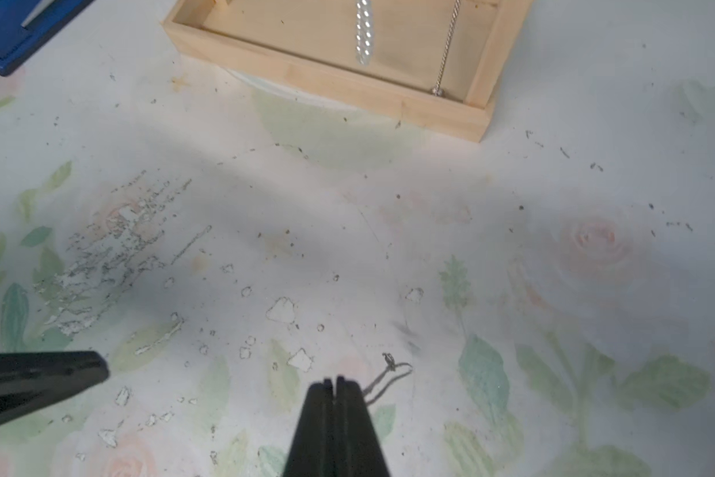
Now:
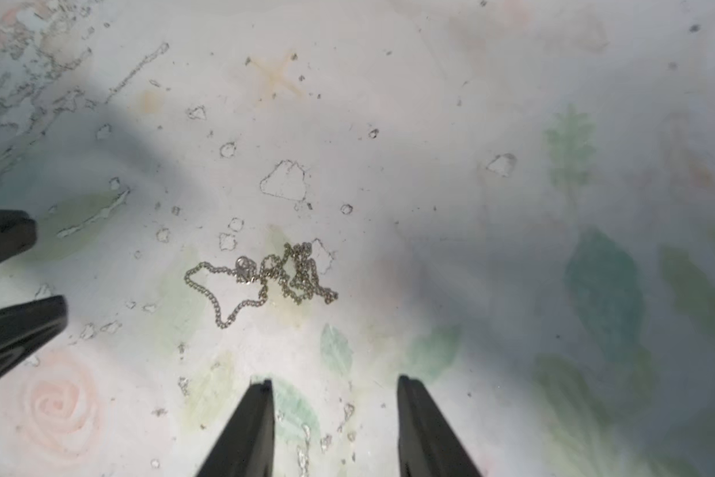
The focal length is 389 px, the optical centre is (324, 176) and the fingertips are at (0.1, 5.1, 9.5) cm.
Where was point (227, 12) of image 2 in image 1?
[247, 206]
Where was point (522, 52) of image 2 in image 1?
[422, 224]
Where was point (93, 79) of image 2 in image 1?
[164, 249]
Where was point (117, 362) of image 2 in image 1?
[169, 441]
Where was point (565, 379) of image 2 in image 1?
[464, 439]
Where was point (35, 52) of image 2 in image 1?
[129, 233]
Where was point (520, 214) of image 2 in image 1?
[427, 326]
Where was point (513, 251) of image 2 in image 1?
[425, 351]
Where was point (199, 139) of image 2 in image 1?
[228, 285]
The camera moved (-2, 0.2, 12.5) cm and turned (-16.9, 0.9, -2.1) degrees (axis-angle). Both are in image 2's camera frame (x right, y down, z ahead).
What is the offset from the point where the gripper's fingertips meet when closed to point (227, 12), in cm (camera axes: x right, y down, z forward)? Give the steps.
In image 1: (247, 206)
Lens distortion: small, but non-square pixels can throw off triangulation
Estimated depth ≈ 20.0 cm
Right of the camera ≈ -5.1 cm
Down from the camera ≈ -7.9 cm
Offset = (right, down, depth) − fingertips = (-5.1, -7.9, 20.0) − (0.1, 5.1, 9.5) = (-5.2, -13.0, 10.5) cm
Is that point where the fingertips would close? no
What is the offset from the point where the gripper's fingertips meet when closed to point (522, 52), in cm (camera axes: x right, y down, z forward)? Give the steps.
In image 1: (422, 224)
Lens distortion: small
Corrected for the turn = (422, 224) rotated by (16.9, -0.9, 2.1) degrees = (416, 112)
Shift in x = 416 − 522 = -106 px
Pixels from centre = 416 − 324 = 92 px
Depth = (focal length × move right − pixels from centre × move ahead) ÷ shift = (389 × (-2) − 92 × 12.5) ÷ (-106) = (-778 − 1150) ÷ (-106) = -1928 ÷ (-106) = 18.2 cm
Right of the camera ≈ 9.3 cm
Down from the camera ≈ -5.4 cm
Offset = (right, down, depth) − fingertips = (9.3, -5.4, 18.2) − (0.1, 5.1, 9.5) = (9.2, -10.5, 8.7) cm
Is that point where the fingertips would close? no
